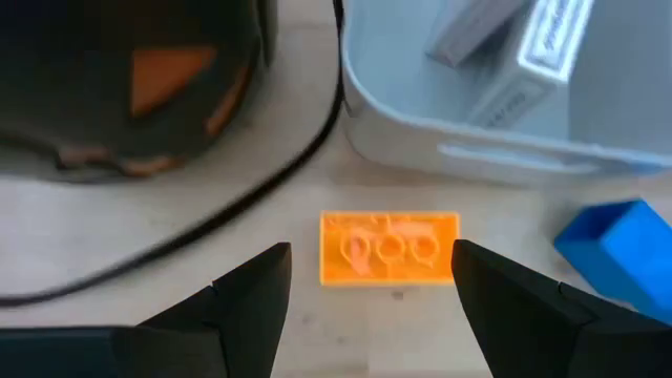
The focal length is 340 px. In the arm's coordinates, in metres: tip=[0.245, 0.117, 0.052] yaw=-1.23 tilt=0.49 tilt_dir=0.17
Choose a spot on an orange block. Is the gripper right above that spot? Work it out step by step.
Orange block: pixel (389, 249)
Spot straight below the gripper: (352, 248)
Offset right in the picture ≈ 0.018 m
Offset up in the picture ≈ -0.001 m
Picture right, in the arm's axes = (cos(yaw), sin(yaw)) = (cos(-1.23), sin(-1.23)) = (0.334, -0.942)
Picture up, in the arm's axes = (-sin(yaw), cos(yaw)) = (0.942, 0.334)
Move = offset right · picture right + offset up · picture up = 0.018 · (0.334, -0.942) + (-0.001) · (0.942, 0.334) = (0.005, -0.017) m
Target = tip + move = (0.245, 0.117) + (0.005, -0.017) = (0.250, 0.100) m
Length of the move = √(0.005² + (-0.017)²) = 0.018 m
Lined up (within 0.02 m)? 0.018 < 0.02, so yes
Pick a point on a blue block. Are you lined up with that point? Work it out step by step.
Blue block: pixel (620, 250)
Spot straight below the gripper: (352, 248)
Offset right in the picture ≈ 0.118 m
Offset up in the picture ≈ -0.002 m
Picture right, in the arm's axes = (cos(yaw), sin(yaw)) = (cos(-1.23), sin(-1.23)) = (0.334, -0.942)
Picture up, in the arm's axes = (-sin(yaw), cos(yaw)) = (0.942, 0.334)
Move = offset right · picture right + offset up · picture up = 0.118 · (0.334, -0.942) + (-0.002) · (0.942, 0.334) = (0.038, -0.112) m
Target = tip + move = (0.245, 0.117) + (0.038, -0.112) = (0.283, 0.005) m
Length of the move = √(0.038² + (-0.112)²) = 0.118 m
Lined up (within 0.02 m)? 0.118 ≥ 0.02, so no
